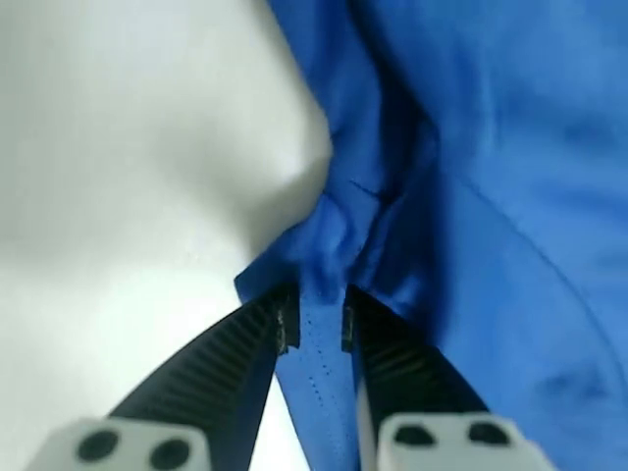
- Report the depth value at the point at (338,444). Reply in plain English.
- 15.8 centimeters or so.
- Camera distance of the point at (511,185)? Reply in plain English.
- The camera is 11.6 centimeters from the point at (511,185).
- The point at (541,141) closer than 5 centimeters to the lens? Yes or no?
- No
